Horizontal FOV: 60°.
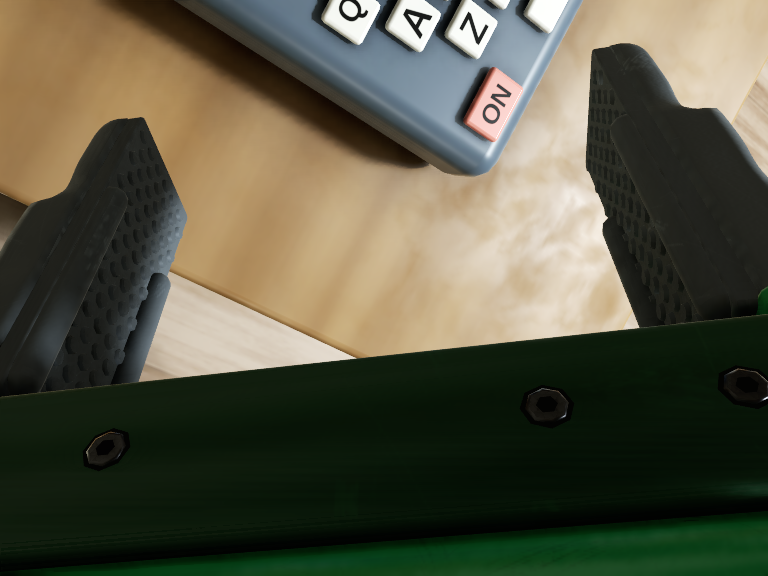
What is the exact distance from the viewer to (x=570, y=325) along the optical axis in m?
0.399

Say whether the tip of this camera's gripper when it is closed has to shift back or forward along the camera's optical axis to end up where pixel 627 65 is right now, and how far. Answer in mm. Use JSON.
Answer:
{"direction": "back", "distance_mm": 23}

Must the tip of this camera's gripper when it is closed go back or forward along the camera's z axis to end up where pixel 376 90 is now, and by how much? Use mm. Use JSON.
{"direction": "forward", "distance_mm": 130}

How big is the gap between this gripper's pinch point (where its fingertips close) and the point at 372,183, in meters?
0.189

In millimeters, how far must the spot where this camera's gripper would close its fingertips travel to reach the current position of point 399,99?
142

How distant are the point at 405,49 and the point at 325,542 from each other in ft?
0.831

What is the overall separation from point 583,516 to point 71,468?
48mm

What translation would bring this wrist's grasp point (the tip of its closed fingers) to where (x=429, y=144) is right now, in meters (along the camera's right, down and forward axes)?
(0.023, -0.031, 0.148)

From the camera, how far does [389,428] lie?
0.207 feet

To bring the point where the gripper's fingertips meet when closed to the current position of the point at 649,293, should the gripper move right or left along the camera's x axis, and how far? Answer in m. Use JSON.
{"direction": "right", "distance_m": 0.048}

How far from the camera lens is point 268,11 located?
258 millimetres

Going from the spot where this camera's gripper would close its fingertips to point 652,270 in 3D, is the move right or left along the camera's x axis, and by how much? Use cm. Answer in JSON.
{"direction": "right", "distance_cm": 4.8}

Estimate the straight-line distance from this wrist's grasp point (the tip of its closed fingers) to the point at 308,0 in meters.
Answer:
0.140

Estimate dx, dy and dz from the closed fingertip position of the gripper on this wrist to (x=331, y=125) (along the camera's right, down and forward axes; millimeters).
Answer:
(-23, -46, 175)

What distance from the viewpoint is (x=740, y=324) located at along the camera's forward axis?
66 mm

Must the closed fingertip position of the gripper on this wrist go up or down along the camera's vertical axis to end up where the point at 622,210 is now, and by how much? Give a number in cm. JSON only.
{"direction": "down", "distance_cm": 1.8}

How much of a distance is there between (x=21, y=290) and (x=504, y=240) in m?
0.296

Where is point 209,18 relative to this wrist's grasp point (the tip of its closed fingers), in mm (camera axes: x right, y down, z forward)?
(-68, -77, 123)

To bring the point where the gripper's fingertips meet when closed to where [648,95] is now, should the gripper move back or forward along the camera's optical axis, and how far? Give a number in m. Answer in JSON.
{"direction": "back", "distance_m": 0.032}

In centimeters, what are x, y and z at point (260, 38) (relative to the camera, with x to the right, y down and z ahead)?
(-4.9, -9.9, 26.6)
